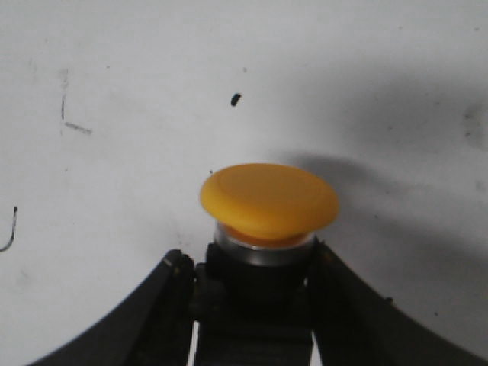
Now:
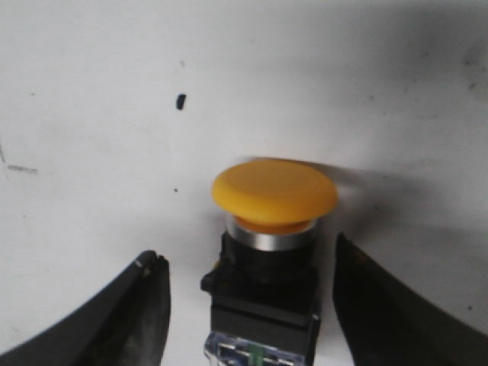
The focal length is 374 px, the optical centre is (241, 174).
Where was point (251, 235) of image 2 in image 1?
moved
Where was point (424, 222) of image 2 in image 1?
[411, 235]
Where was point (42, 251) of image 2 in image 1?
[73, 203]
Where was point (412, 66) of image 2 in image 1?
[426, 110]
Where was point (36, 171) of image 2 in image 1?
[90, 132]
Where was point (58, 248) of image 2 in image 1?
[89, 204]
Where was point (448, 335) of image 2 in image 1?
on the gripper
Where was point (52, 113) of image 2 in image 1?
[120, 87]
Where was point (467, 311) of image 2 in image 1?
[433, 316]
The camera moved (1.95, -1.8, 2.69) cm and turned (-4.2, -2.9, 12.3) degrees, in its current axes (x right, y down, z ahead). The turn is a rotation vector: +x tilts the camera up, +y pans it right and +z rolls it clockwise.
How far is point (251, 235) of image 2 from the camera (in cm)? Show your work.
In image 1: it moved, so can't triangulate
Estimated depth ≈ 11.1 cm
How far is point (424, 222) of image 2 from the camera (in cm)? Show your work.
In image 1: (411, 235)
Lens distortion: small
With the camera's turn undone = (411, 235) rotated by (4.2, 2.9, -12.3) degrees = (440, 168)
Parallax in y = 168 - 222 = -54 px
Pixels from centre = 168 - 174 = -6 px
Depth = (focal length * move down - pixels from centre * move ahead) / parallax = (374 * (-1.8) - (-6) * 2.69) / (-54) = (-673.2 - (-16.14)) / (-54) = -657.06 / (-54) = 12.2 cm
